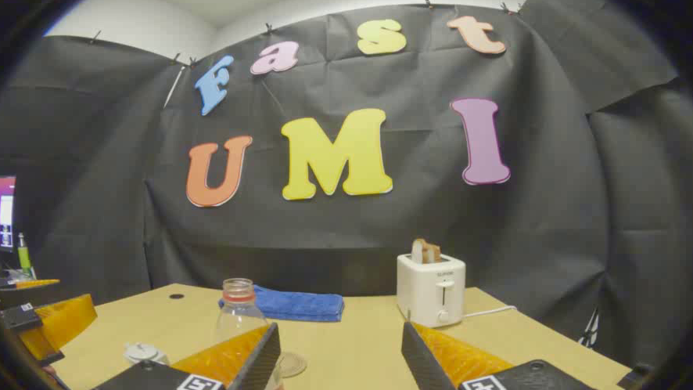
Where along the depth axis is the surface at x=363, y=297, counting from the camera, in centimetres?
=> 66.2
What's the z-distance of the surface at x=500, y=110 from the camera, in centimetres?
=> 59.4
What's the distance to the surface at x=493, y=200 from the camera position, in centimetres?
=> 57.1
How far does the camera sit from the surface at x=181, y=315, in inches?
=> 18.4
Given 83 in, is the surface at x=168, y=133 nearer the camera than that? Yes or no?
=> Yes
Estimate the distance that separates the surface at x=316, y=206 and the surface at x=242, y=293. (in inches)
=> 21.5
